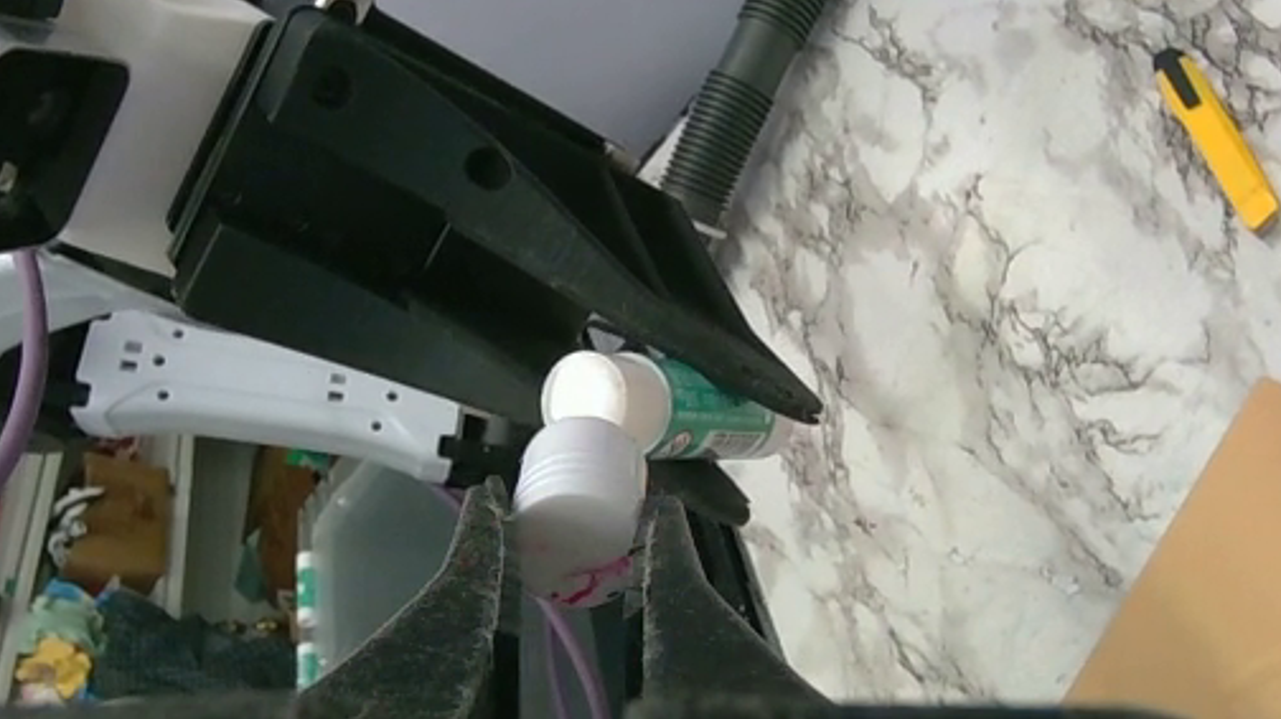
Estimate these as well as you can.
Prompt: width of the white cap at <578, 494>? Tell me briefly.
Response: Looks like 17 millimetres.

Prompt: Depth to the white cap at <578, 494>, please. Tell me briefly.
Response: The depth is 132 millimetres.

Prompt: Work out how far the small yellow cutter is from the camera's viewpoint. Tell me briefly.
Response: About 423 millimetres.

